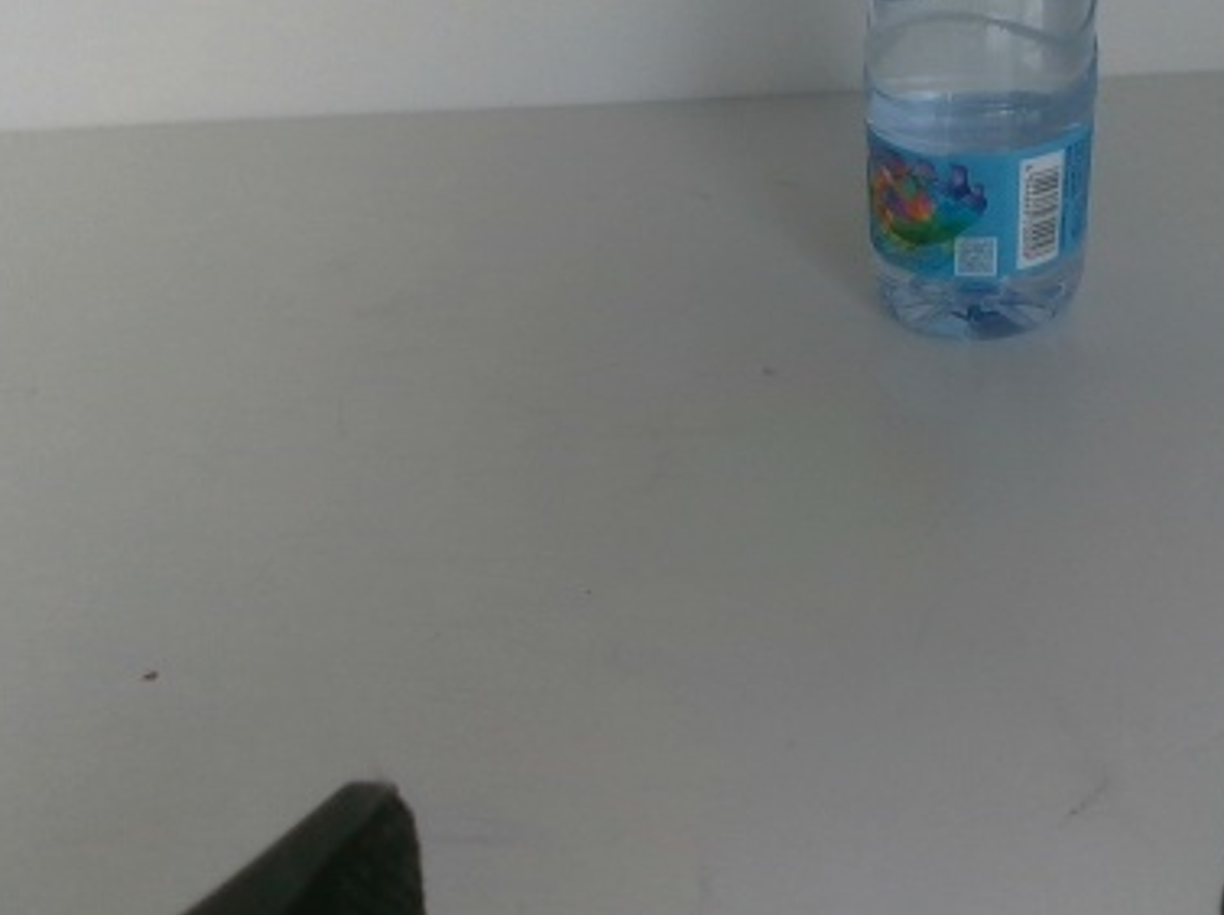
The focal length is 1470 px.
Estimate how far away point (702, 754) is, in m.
0.326
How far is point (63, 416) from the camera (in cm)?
44.8
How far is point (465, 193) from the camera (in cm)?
55.9
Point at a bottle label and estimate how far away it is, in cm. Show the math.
Pixel: (975, 212)
Opposite edges: (872, 205), (1086, 202)
Apparent size = sqrt((1086 - 872)^2 + (205 - 202)^2) = 214 px
Physical size ≈ 6.4 cm
Distance = focal length * physical size / apparent size = 1470 * 6.4 / 214 = 44.0 cm
